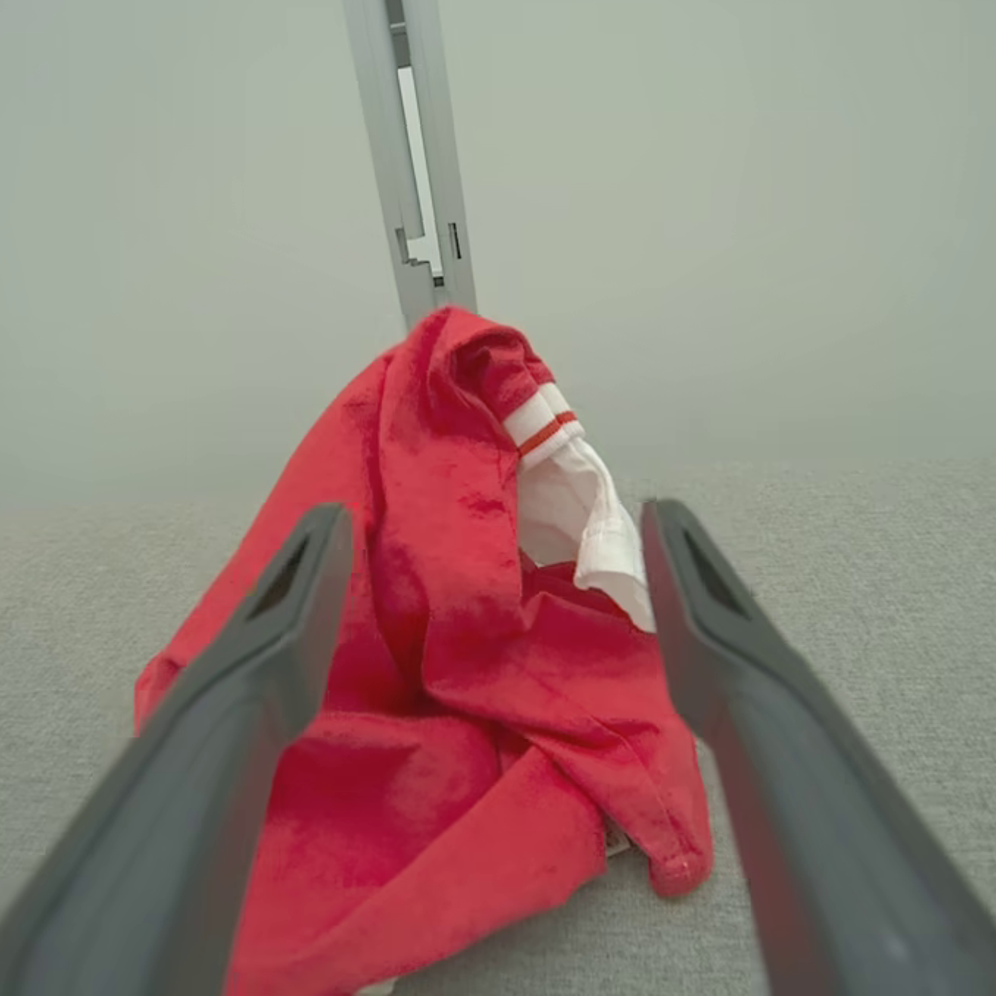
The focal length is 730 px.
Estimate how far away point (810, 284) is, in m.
0.677
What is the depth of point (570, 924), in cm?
21.4
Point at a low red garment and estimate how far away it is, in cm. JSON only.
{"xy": [498, 736], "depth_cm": 23.4}
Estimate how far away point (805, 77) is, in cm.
60.6
